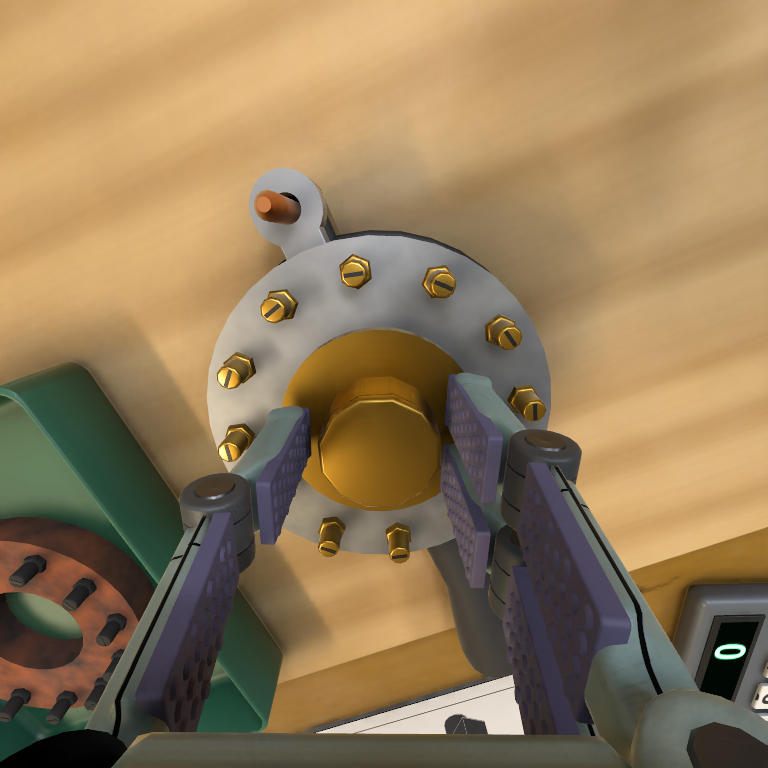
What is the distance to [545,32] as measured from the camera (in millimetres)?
167

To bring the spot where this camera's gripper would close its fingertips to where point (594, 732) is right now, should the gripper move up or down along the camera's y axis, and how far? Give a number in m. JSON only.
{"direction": "down", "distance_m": 0.028}

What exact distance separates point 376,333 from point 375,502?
5.6 cm

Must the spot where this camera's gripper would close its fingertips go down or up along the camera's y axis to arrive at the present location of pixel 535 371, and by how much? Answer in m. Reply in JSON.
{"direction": "up", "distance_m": 0.027}

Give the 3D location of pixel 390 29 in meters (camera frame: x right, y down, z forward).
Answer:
(0.003, -0.143, 0.167)

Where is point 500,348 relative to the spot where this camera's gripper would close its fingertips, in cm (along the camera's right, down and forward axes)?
(4.4, -3.5, 2.0)

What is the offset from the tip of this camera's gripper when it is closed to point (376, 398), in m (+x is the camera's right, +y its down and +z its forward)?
(0.000, -0.018, -0.004)

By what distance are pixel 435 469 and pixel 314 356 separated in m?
0.055

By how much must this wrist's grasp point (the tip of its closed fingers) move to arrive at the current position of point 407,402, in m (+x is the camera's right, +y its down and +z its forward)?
(0.009, -0.017, -0.002)

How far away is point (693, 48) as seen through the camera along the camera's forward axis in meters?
0.169

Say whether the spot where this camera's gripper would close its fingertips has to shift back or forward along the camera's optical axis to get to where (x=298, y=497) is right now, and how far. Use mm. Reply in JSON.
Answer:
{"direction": "forward", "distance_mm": 40}

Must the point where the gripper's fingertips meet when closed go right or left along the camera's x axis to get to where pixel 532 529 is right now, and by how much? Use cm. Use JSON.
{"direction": "right", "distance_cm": 3.0}

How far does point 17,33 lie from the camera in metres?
0.167

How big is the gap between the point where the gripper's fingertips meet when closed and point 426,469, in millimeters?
17

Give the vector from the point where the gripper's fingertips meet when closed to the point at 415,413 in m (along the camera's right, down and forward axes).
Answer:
(0.012, -0.014, -0.003)

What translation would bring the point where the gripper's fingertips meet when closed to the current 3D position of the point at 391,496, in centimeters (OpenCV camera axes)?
(0.5, 1.4, 0.7)

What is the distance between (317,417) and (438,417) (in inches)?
1.71

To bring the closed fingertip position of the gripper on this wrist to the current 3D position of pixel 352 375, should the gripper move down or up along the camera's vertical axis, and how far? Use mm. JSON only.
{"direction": "up", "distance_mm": 26}

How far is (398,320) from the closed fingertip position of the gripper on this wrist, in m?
0.049

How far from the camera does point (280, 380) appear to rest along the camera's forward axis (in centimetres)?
15.2
